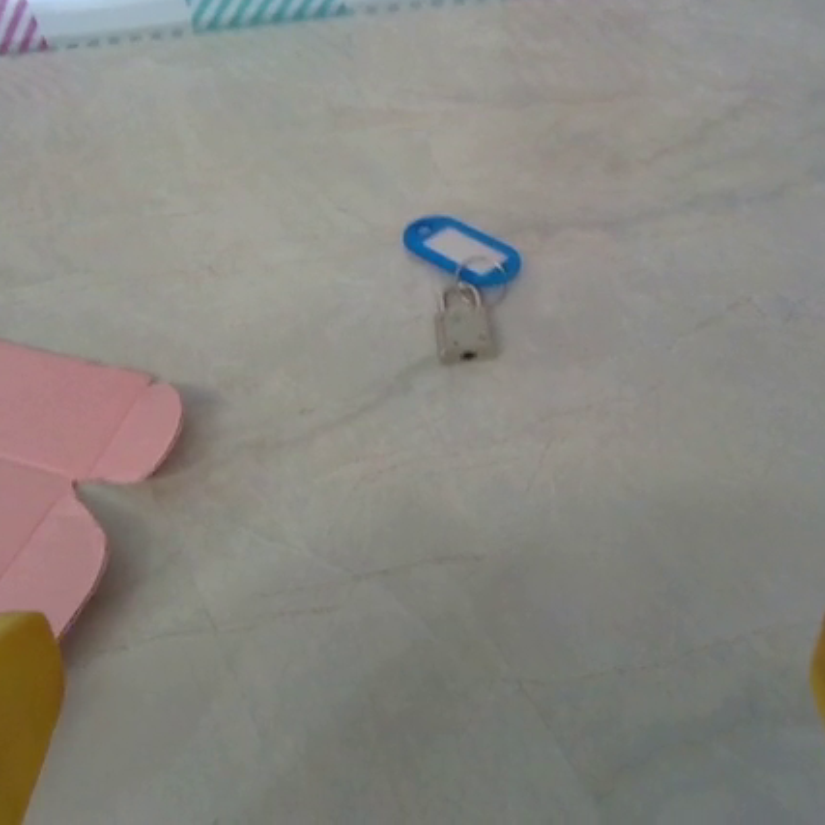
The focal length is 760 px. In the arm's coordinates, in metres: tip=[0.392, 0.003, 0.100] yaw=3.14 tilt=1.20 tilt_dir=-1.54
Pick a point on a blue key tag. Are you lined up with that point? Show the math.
Blue key tag: at (462, 254)
Where the gripper would land, going straight down: (468, 816)
Gap right in the image: about 0.006 m
Gap up in the image: about 0.174 m
Image right, in the arm's axes = (cos(yaw), sin(yaw)) = (cos(3.14), sin(3.14)) = (-1.000, 0.002)
Image up, in the arm's axes = (-sin(yaw), cos(yaw)) = (-0.002, -1.000)
Move = gap right * image right + gap up * image up = 0.006 * (-1.000, 0.002) + 0.174 * (-0.002, -1.000) = (-0.006, -0.174) m
New position = tip + move = (0.392, 0.003) + (-0.006, -0.174) = (0.386, -0.171) m
Distance to move = sqrt((-0.006)^2 + (-0.174)^2) = 0.174 m
Lined up (within 0.02 m)? 0.174 >= 0.02, so no
